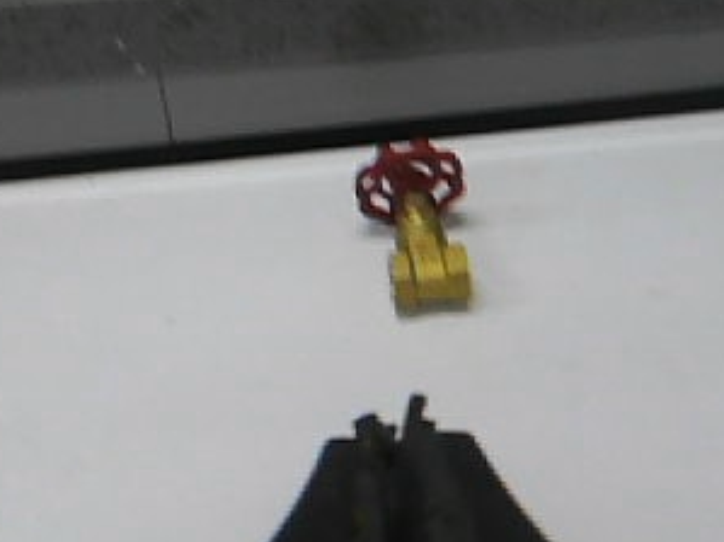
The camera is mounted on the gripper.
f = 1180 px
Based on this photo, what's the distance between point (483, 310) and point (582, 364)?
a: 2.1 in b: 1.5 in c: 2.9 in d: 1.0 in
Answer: a
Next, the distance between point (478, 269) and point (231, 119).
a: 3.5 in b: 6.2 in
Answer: b
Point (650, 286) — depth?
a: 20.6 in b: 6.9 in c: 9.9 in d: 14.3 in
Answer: a
